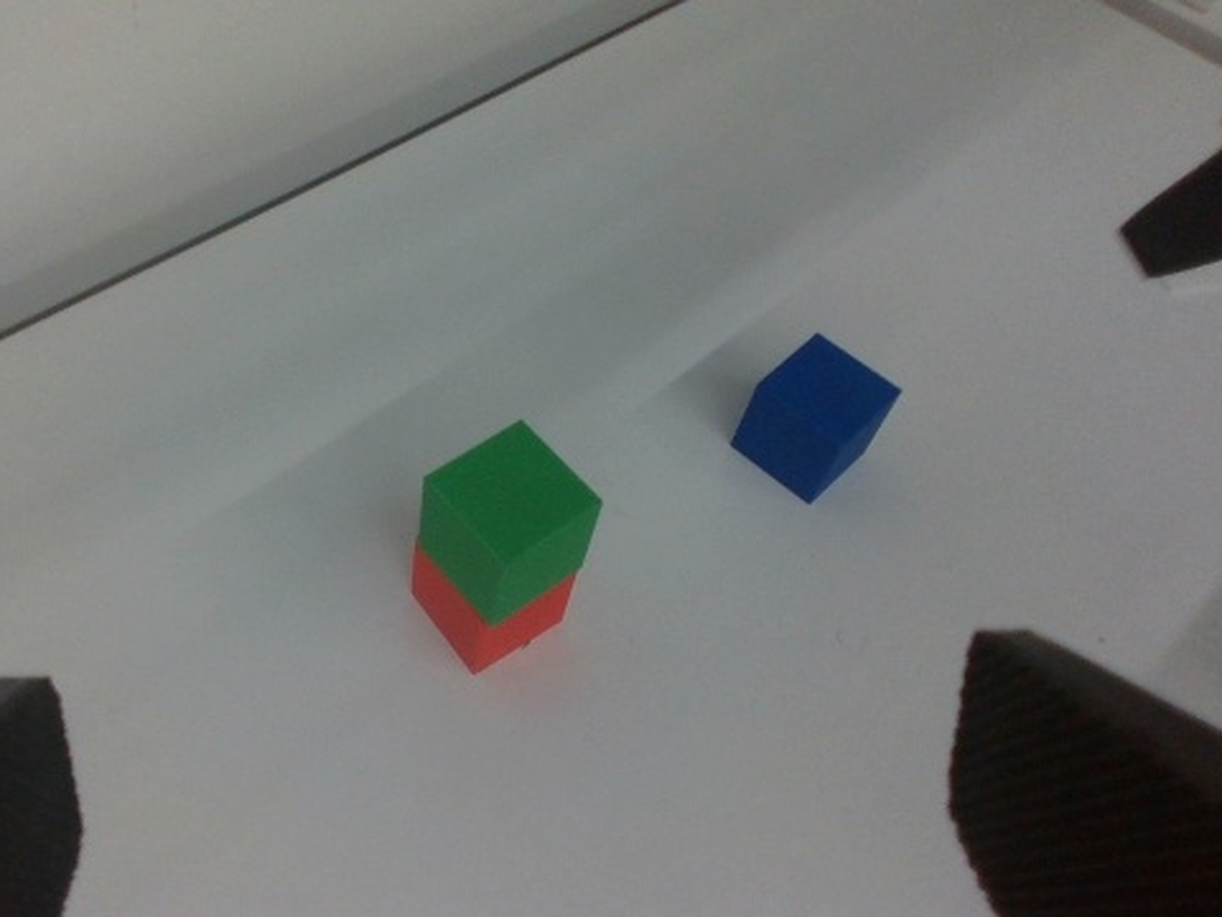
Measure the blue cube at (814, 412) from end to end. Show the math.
Actual size ≈ 6.8 cm
Endpoints: (771, 473), (854, 357)
Size in the image = √((854 − 771)² + (473 − 357)²) = 143 px
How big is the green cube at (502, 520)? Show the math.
Actual size ≈ 6.5 cm
Endpoints: (445, 571), (566, 466)
Size in the image = √((566 − 445)² + (571 − 466)²) = 160 px
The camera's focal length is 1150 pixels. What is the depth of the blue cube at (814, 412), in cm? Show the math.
Distance = focal length × actual size / size in the image = 1150 × 6.8 / 143 = 54.7 cm
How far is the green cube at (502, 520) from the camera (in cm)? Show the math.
Distance = focal length × actual size / size in the image = 1150 × 6.5 / 160 = 46.7 cm
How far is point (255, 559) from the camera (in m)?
0.528
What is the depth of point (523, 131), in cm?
74.5
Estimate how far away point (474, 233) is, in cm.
68.1
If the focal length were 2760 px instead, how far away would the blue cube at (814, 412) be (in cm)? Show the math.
Distance = focal length × actual size / size in the image = 2760 × 6.8 / 143 = 131.2 cm
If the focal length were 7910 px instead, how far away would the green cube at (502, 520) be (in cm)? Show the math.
Distance = focal length × actual size / size in the image = 7910 × 6.5 / 160 = 321.3 cm
